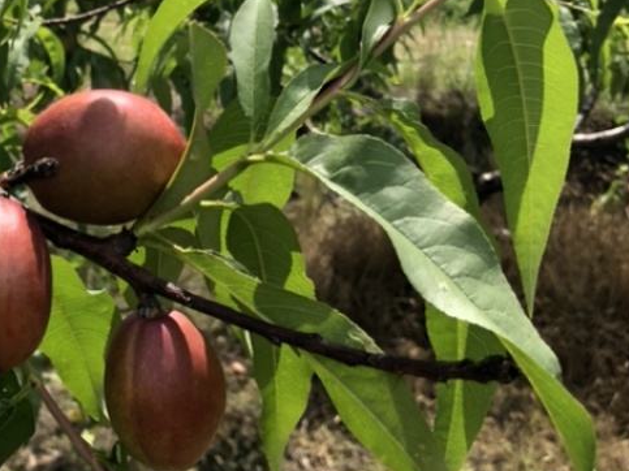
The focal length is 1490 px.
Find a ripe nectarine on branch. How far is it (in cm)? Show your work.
Pixel: (104, 155)
Edges: (25, 163), (185, 142)
Size in pixels = √((185 − 25)² + (163 − 142)²) = 161 px
Actual size ≈ 4.9 cm
Distance from the camera = focal length × actual size / size in pixels = 1490 × 4.9 / 161 = 45.3 cm
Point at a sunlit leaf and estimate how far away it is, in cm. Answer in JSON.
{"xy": [460, 290], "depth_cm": 39.5}
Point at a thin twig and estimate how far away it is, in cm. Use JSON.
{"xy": [136, 273], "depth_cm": 44.0}
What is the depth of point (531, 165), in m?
0.446
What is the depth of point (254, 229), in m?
0.467
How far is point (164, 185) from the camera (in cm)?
45.9
